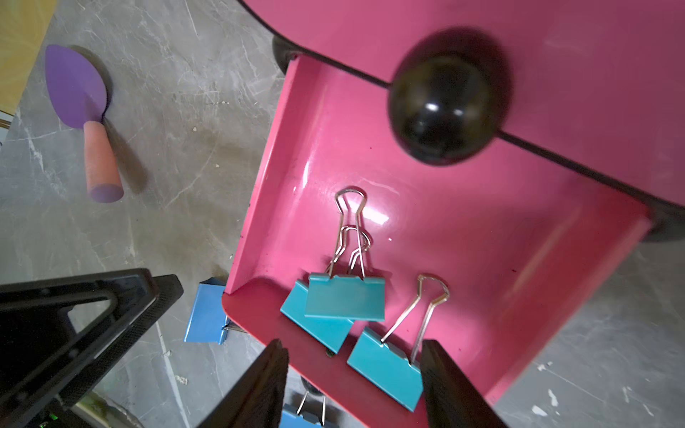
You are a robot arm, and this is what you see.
how much do we shift the wrist sideways to center the fingers on the blue binder clip at (379, 360)
Answer: right 0.8 in
How far must the jaws travel forward to reach the level of the blue binder clip at (379, 360)?
Answer: 1.8 in
Tell me the up/down offset of the blue binder clip at (379, 360) relative to the end effector's line of sight in the wrist image.
Answer: down 2.8 in
